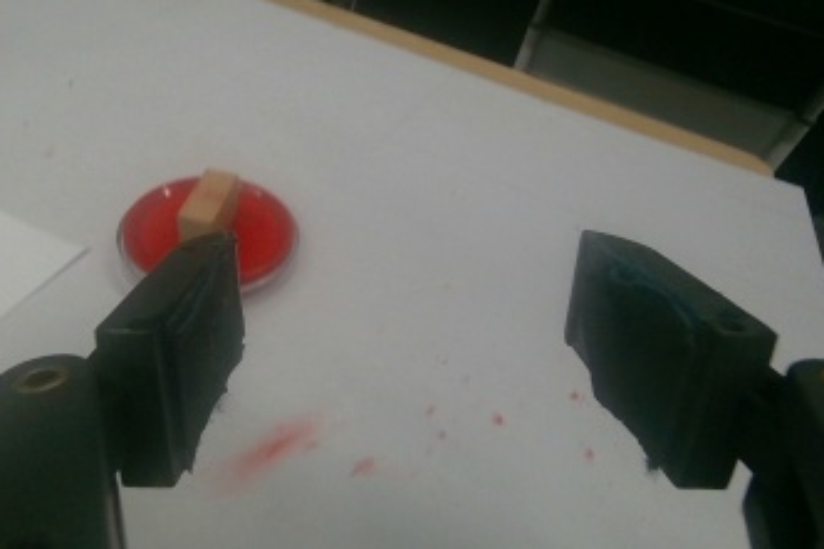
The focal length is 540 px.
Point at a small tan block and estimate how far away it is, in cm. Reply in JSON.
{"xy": [209, 208], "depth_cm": 22.8}
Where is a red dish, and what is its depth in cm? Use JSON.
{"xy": [263, 223], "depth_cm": 25.3}
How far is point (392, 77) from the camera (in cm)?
43.2
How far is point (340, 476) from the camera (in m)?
0.186
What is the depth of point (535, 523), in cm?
18.6
